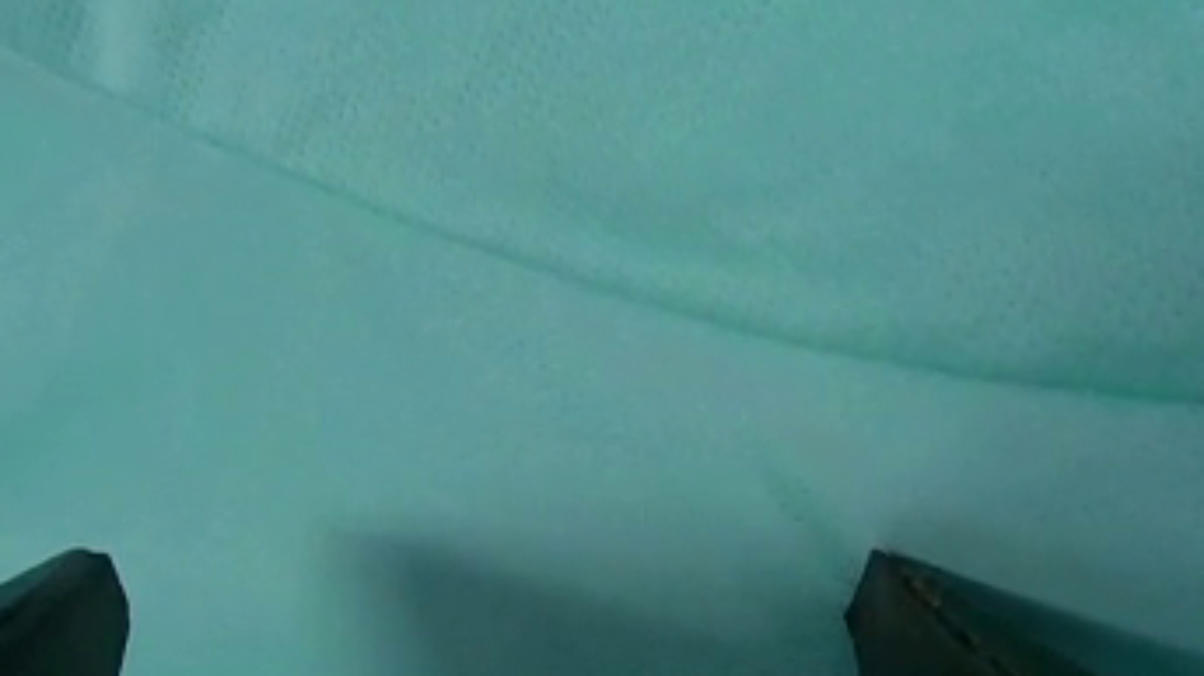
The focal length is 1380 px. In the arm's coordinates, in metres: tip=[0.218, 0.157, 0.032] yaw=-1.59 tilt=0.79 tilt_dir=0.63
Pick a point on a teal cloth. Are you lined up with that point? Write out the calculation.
Teal cloth: pixel (488, 124)
Spot straight below the gripper: (590, 528)
Gap right in the image ≈ -0.012 m
Gap up in the image ≈ 0.048 m
Image right, in the arm's axes = (cos(yaw), sin(yaw)) = (cos(-1.59), sin(-1.59)) = (-0.019, -1.000)
Image up, in the arm's axes = (-sin(yaw), cos(yaw)) = (1.000, -0.019)
Move = gap right × image right + gap up × image up = -0.012 × (-0.019, -1.000) + 0.048 × (1.000, -0.019) = (0.048, 0.011) m
Goal = tip + move = (0.218, 0.157) + (0.048, 0.011) = (0.266, 0.168) m
Distance to move = √(0.048² + 0.011²) = 0.049 m
Lined up (within 0.02 m)? 0.049 ≥ 0.02, so no
